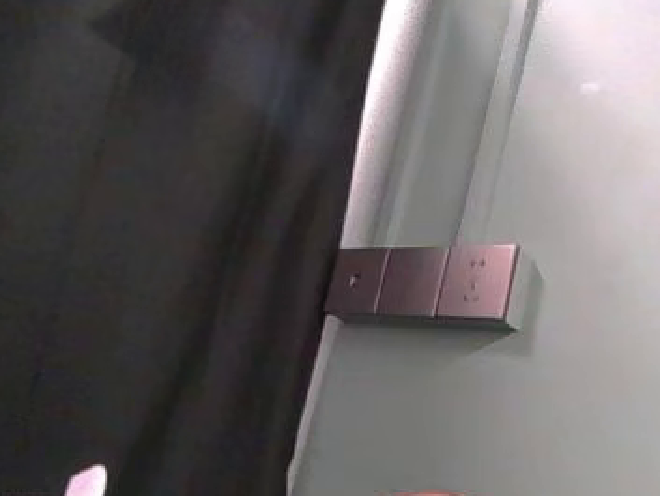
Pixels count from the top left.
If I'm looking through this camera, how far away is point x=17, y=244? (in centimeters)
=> 78.4 cm
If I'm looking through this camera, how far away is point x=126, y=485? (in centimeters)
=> 81.3 cm
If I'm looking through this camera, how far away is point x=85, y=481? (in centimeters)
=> 29.0 cm
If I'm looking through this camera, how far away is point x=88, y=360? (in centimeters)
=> 80.7 cm
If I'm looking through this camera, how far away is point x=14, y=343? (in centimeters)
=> 77.1 cm
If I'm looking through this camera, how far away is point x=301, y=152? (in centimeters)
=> 98.7 cm
